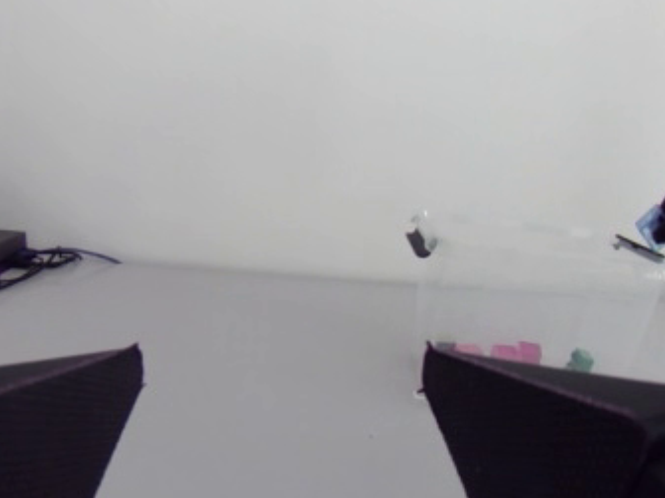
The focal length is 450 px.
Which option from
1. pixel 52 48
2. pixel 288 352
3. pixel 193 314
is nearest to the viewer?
pixel 288 352

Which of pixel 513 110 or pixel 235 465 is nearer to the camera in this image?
pixel 235 465

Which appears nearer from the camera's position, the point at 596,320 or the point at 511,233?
the point at 596,320

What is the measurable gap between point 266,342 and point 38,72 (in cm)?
67.3

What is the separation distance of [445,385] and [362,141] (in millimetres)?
704

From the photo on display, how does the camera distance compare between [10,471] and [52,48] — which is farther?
[52,48]

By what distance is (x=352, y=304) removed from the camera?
2.328ft

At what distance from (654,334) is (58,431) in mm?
885

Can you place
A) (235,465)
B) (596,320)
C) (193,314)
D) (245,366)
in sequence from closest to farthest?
(235,465) < (596,320) < (245,366) < (193,314)

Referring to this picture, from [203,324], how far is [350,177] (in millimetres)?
367

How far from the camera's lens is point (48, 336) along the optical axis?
46.9 cm

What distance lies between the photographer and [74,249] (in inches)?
30.14

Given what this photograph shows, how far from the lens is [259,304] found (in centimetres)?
66.8

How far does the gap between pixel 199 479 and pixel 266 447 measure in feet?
0.23

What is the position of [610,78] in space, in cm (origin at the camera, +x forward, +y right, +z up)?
(76.5, 59.2, 34.8)

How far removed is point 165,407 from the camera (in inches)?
15.19

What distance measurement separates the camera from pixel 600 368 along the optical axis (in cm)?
41.0

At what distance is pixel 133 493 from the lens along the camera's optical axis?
27.2 cm

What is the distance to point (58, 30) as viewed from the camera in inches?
26.08

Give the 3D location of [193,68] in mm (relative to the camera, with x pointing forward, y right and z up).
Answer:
(711, -236, 316)

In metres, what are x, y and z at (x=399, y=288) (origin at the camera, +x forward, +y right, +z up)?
(0.808, 0.123, -0.072)

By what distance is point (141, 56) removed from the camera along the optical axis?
0.70 metres

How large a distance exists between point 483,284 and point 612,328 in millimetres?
163
